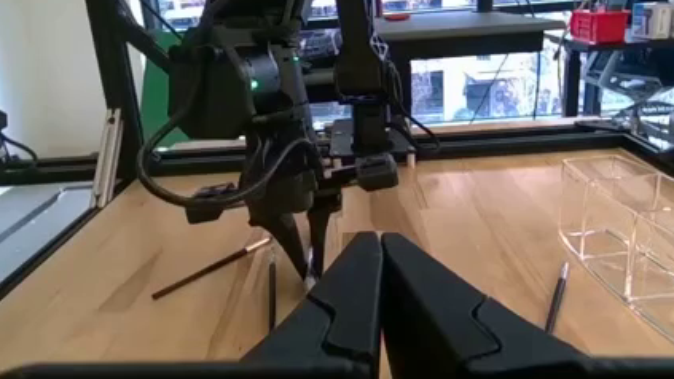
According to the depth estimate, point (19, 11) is 286 cm from the camera.
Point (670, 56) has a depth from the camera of 275 cm.
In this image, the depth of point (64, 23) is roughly 292 cm.
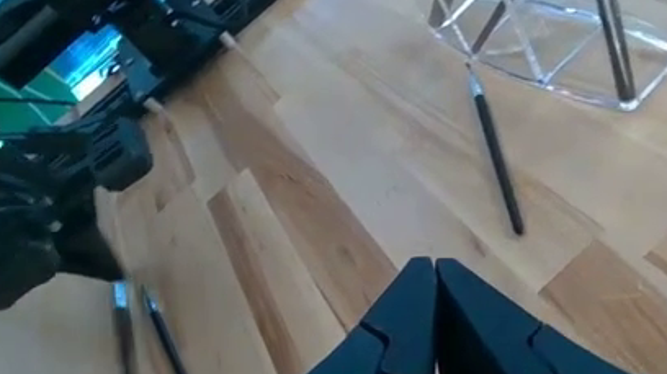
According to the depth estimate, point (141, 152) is 36 cm from the camera.
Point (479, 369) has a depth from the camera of 7 cm.
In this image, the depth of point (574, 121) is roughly 28 cm.
